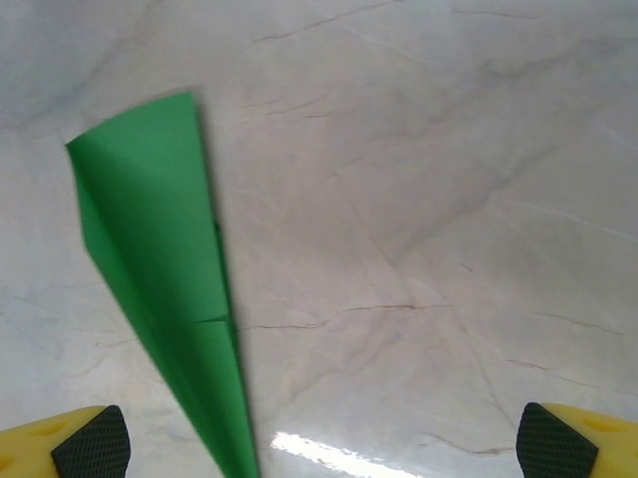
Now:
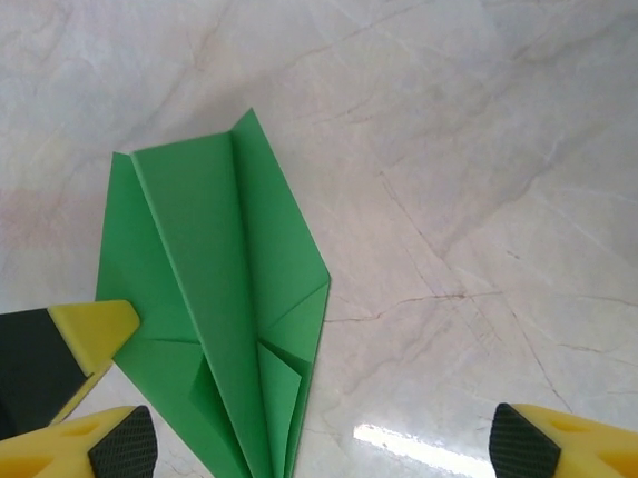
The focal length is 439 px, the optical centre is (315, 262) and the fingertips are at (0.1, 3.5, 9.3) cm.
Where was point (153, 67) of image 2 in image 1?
[82, 32]
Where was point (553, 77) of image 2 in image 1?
[517, 93]
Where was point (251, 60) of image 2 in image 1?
[200, 39]
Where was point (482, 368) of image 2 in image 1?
[428, 382]
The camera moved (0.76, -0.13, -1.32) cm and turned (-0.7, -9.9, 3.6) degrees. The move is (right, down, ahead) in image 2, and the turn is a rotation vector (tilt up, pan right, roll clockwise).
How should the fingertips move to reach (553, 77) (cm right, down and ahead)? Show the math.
Match in image 1: (517, 93)
Lens distortion: small
Without the rotation = (517, 93) rotated by (0.7, 9.9, -3.6) degrees = (606, 53)
Parallax in x = 606 - 553 = 53 px
Pixels from centre = 606 - 315 = 291 px
Depth = (focal length * move right - pixels from centre * move ahead) / parallax = (439 * 0.76 - 291 * (-1.32)) / 53 = (333.64 - (-384.12)) / 53 = 717.76 / 53 = 13.5 cm
Right of the camera = (x - centre x) * depth / focal length = (553 - 315) * 13.5 / 439 = 7.3 cm
Down from the camera = (y - centre y) * depth / focal length = (77 - 262) * 13.5 / 439 = -5.7 cm
From the fingertips = (right, down, depth) - fingertips = (7.3, -5.7, 13.5) - (0.1, 3.5, 9.3) = (7.2, -9.2, 4.2) cm
Between the fingers? no
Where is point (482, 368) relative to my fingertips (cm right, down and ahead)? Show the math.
Match in image 1: (428, 382)
Lens distortion: small
Without the rotation = (428, 382) rotated by (0.7, 9.9, -3.6) degrees = (521, 374)
Parallax in x = 521 - 482 = 39 px
Pixels from centre = 521 - 315 = 206 px
Depth = (focal length * move right - pixels from centre * move ahead) / parallax = (439 * 0.76 - 206 * (-1.32)) / 39 = (333.64 - (-271.92)) / 39 = 605.56 / 39 = 15.5 cm
Right of the camera = (x - centre x) * depth / focal length = (482 - 315) * 15.5 / 439 = 5.9 cm
Down from the camera = (y - centre y) * depth / focal length = (368 - 262) * 15.5 / 439 = 3.7 cm
From the fingertips = (right, down, depth) - fingertips = (5.9, 3.7, 15.5) - (0.1, 3.5, 9.3) = (5.8, 0.2, 6.2) cm
Between the fingers? no
